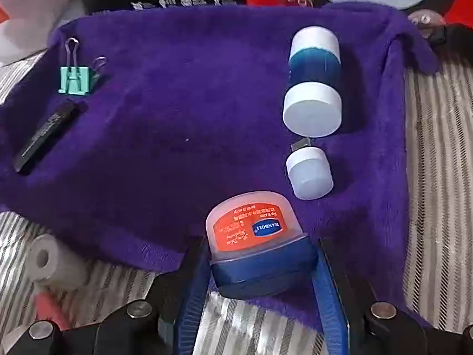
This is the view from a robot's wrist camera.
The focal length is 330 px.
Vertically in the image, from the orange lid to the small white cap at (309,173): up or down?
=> up
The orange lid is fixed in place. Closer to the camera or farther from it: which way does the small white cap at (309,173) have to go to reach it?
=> closer
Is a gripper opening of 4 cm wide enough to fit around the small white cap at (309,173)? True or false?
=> true
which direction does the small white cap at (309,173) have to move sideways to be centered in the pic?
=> left
